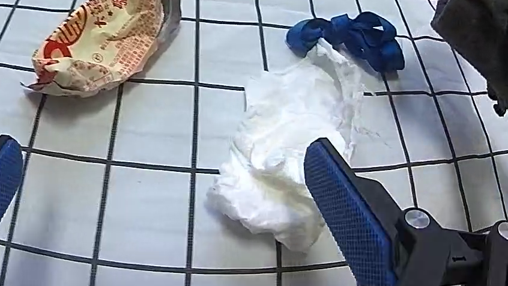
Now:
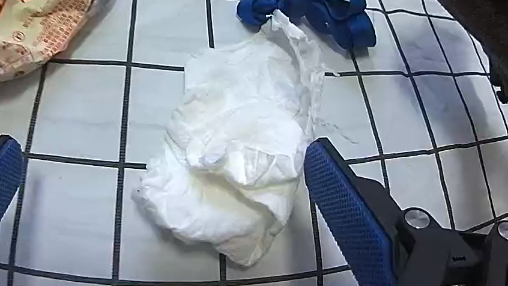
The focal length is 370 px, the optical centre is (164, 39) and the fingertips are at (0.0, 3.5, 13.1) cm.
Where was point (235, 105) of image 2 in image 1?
[288, 119]
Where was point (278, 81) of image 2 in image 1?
[323, 99]
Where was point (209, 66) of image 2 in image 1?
[266, 87]
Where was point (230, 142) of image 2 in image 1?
[287, 150]
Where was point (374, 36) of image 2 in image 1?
[403, 61]
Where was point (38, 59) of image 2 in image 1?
[117, 78]
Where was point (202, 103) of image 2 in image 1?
[262, 118]
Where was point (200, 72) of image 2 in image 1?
[259, 91]
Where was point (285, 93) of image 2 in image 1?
[330, 109]
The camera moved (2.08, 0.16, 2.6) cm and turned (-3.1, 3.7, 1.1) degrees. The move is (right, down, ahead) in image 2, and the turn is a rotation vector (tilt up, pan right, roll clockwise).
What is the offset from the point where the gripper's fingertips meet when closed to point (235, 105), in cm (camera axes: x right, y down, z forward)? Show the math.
Match in image 1: (288, 119)
Lens distortion: too large to triangulate
Estimated depth ≈ 14.1 cm
Right of the camera = (x - centre x) * depth / focal length = (235 - 164) * 14.1 / 370 = 2.7 cm
Down from the camera = (y - centre y) * depth / focal length = (105 - 39) * 14.1 / 370 = 2.5 cm
Offset = (right, down, depth) - fingertips = (2.7, 2.5, 14.1) - (0.0, 3.5, 13.1) = (2.7, -1.0, 1.0) cm
Between the fingers? maybe
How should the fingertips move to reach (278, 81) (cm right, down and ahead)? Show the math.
Match in image 1: (323, 99)
Lens distortion: too large to triangulate
Estimated depth ≈ 14.9 cm
Right of the camera ≈ 4.7 cm
Down from the camera ≈ 1.8 cm
Offset = (right, down, depth) - fingertips = (4.7, 1.8, 14.9) - (0.0, 3.5, 13.1) = (4.7, -1.7, 1.8) cm
Between the fingers? no
